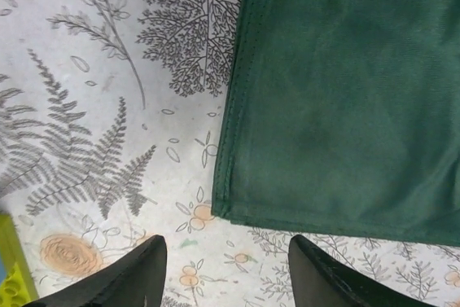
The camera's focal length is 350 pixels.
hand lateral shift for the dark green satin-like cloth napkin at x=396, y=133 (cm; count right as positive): 8.2
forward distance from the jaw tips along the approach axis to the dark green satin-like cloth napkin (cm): 5.0
